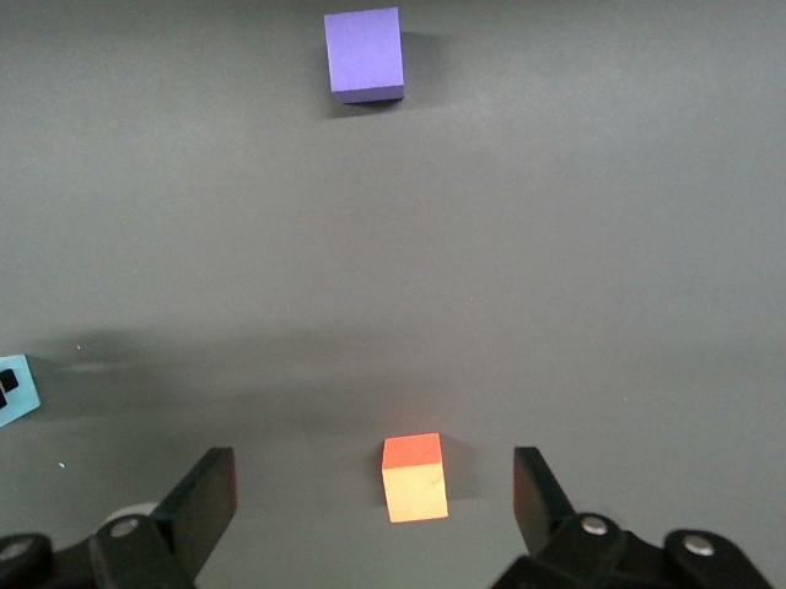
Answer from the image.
Q1. Determine the length of the orange block at <412, 485>.
A1. Approx. 8.5 cm.

Q2. Determine whether the orange block at <412, 485> is narrower than 4 cm. Yes or no?
A2. No.

Q3. Which one is more distant from the lens: the purple block at <366, 52> or the blue block at <14, 390>?
A3. The blue block.

Q4. Measure the straight-line distance from the orange block at <412, 485> to the purple block at <366, 52>.
A4. Approx. 40.5 cm.

